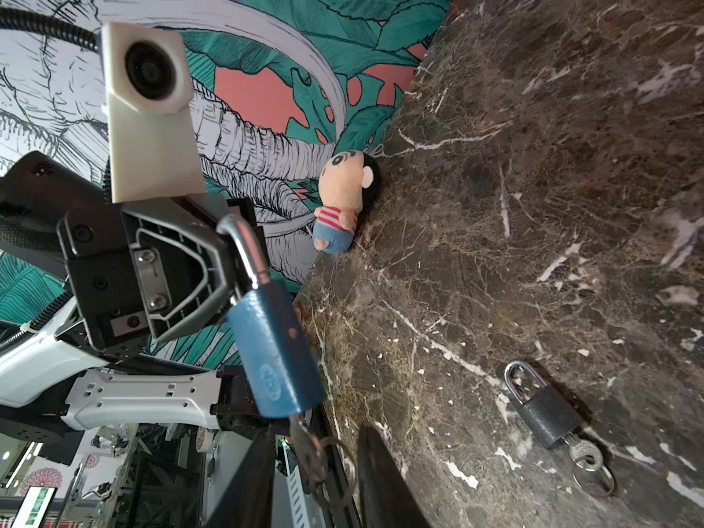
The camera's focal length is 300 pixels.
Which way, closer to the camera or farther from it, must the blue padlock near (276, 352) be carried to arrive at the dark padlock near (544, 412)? farther
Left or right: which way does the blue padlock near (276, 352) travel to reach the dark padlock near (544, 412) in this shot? right
